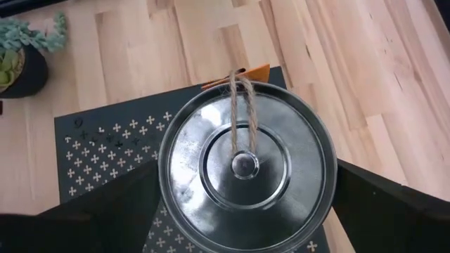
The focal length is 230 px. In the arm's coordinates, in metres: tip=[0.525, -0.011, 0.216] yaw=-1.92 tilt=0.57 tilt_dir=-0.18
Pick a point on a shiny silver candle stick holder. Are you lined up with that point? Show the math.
Shiny silver candle stick holder: pixel (245, 165)
Spot straight below the gripper: (245, 166)
Error right in the picture ≈ 0.000 m
Error up in the picture ≈ -0.001 m
Picture right, in the arm's axes = (cos(yaw), sin(yaw)) = (cos(-1.92), sin(-1.92)) = (-0.342, -0.940)
Picture up, in the arm's axes = (-sin(yaw), cos(yaw)) = (0.940, -0.342)
Move = error right · picture right + error up · picture up = 0.000 · (-0.342, -0.940) + (-0.001) · (0.940, -0.342) = (-0.001, 0.000) m
Target = tip + move = (0.525, -0.011) + (-0.001, 0.000) = (0.524, -0.011) m
Length of the move = √((-0.001)² + 0.000²) = 0.001 m
Lined up (within 0.02 m)? 0.001 < 0.02, so yes
